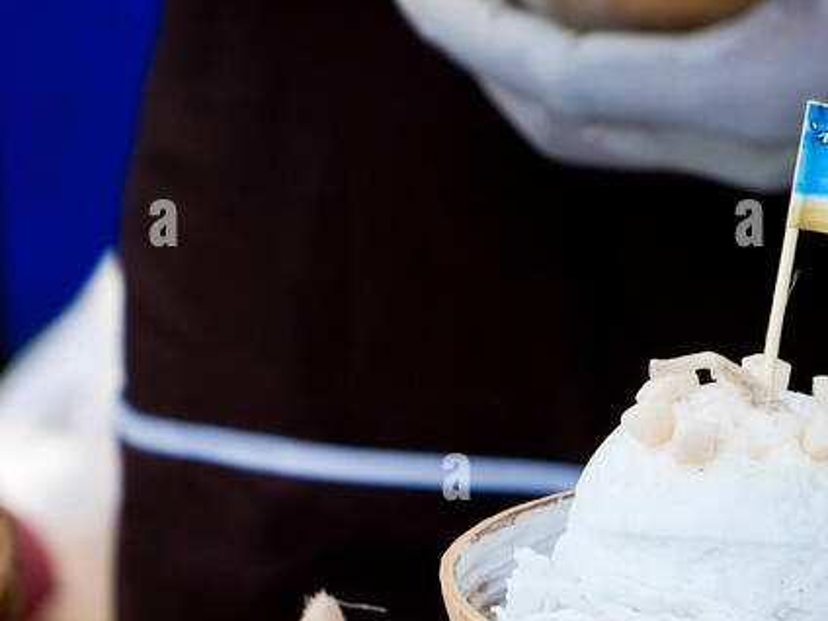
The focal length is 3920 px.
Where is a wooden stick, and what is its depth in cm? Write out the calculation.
Pixel: (778, 303)
Edges: (770, 391), (789, 196)
Apparent size = √((789 − 770)² + (391 − 196)²) = 196 px
True size ≈ 3.8 cm
Distance = focal length × true size ÷ apparent size = 3920 × 3.8 ÷ 196 = 76.0 cm
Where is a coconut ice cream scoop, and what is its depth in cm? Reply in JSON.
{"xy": [739, 539], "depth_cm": 72.9}
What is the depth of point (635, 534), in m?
0.735
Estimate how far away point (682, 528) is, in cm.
73.0
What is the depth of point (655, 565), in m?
0.733
